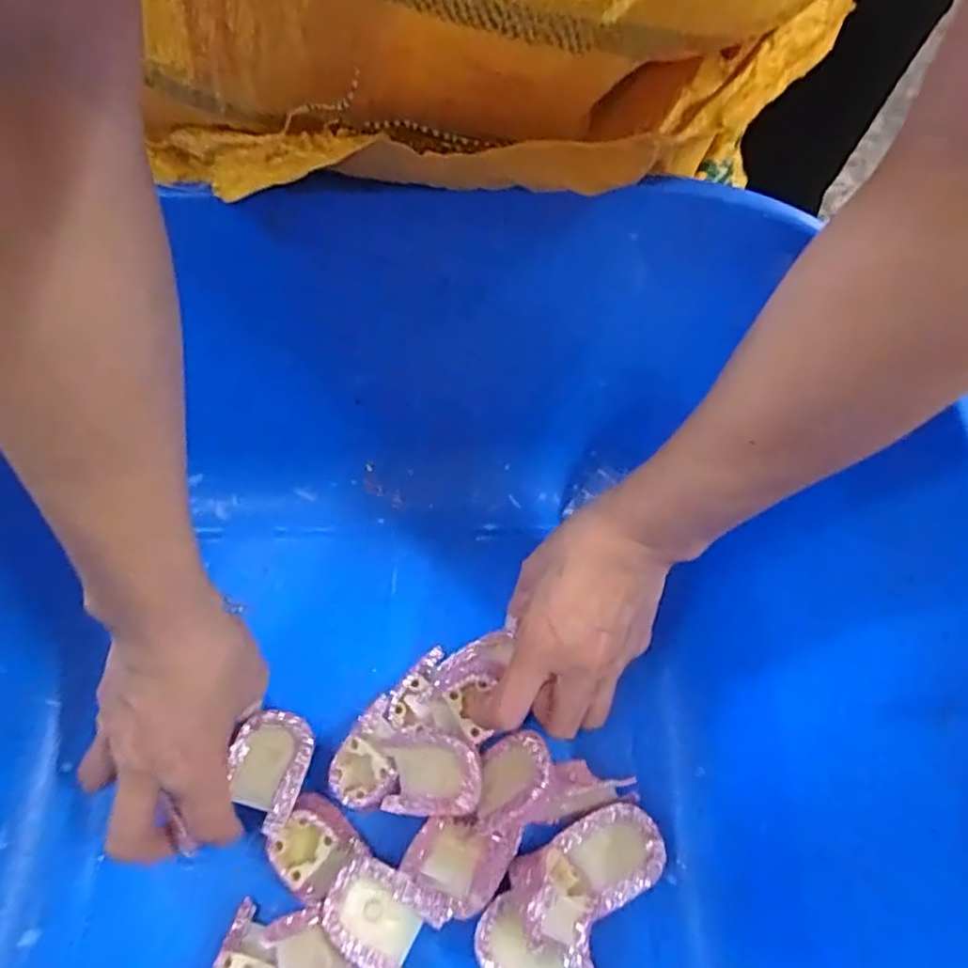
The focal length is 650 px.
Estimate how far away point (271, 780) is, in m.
0.330
